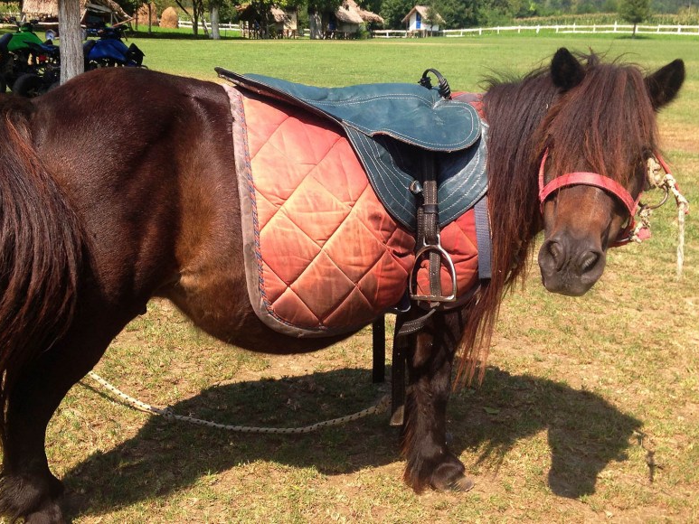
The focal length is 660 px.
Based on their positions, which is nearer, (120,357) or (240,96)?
(240,96)

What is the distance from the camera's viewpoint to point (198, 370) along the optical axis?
13.4 feet

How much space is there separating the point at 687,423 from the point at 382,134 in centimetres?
266

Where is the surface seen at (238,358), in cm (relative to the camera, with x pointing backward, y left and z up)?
(-424, 72, -63)

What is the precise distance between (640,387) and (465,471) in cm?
160

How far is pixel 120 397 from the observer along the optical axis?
12.0 feet

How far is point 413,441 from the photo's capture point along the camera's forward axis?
3131 mm

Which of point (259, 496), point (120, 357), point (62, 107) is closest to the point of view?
point (62, 107)

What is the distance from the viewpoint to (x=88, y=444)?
3.23 m

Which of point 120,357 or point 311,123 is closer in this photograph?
point 311,123

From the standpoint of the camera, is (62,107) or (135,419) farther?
(135,419)

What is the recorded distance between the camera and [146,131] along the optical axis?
2.30 m

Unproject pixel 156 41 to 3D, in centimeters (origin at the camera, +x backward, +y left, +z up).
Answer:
(-3758, 1116, 1280)

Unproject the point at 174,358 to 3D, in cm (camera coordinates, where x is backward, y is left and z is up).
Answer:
(-419, 113, -62)

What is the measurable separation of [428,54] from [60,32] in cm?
2498

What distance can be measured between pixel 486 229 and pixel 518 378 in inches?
75.7

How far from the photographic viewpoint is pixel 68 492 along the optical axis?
9.36 ft

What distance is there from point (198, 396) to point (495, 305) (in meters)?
1.90

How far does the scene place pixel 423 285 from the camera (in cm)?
270

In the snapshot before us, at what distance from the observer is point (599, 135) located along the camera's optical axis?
7.83 feet

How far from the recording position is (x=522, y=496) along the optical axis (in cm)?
317

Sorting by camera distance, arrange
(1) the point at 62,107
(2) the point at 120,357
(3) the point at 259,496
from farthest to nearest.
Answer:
(2) the point at 120,357, (3) the point at 259,496, (1) the point at 62,107

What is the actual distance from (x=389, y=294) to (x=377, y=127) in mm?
652
